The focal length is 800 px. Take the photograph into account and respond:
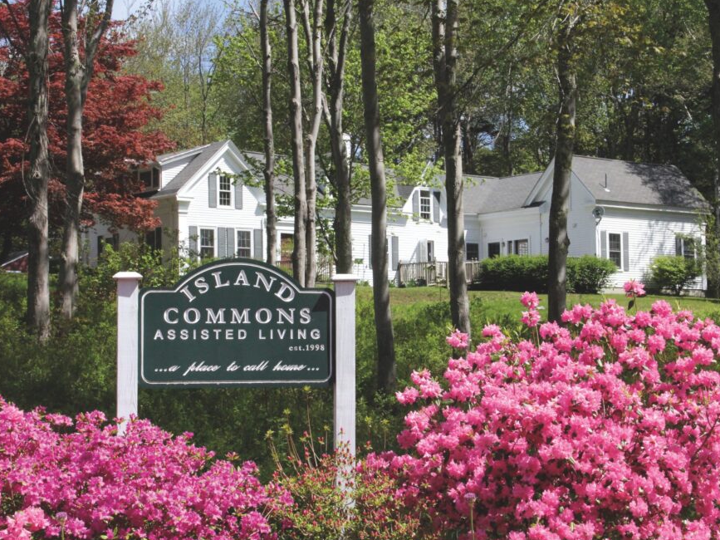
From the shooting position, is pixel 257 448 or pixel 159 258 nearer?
pixel 257 448

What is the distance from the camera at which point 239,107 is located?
38600 mm

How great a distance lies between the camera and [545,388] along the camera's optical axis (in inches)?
148

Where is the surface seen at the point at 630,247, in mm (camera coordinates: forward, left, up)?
(32702, -11097, 902)

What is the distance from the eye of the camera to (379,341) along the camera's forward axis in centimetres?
916

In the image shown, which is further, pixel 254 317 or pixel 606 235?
pixel 606 235

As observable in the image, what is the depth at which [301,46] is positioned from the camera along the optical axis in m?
21.3

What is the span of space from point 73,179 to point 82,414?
905 centimetres

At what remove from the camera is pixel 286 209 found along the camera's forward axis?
23.6m

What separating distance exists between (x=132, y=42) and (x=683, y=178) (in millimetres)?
24607

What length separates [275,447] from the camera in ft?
23.6

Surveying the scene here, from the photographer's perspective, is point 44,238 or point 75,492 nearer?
point 75,492

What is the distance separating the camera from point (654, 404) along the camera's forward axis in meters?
4.19

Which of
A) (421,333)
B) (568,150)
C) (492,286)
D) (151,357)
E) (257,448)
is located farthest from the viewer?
(492,286)

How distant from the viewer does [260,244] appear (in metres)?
32.4

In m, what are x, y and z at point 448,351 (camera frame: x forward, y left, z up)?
(11.05, -1.22, -1.12)

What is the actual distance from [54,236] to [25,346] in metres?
20.9

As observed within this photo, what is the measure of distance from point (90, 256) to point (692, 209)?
85.2 ft

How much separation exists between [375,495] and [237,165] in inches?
1118

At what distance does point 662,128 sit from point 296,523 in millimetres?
45239

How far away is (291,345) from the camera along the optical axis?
5.13 meters

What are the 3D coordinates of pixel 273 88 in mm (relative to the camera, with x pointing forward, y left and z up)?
(27520, 2963, 6228)

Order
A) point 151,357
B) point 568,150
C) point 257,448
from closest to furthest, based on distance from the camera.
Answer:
1. point 151,357
2. point 257,448
3. point 568,150
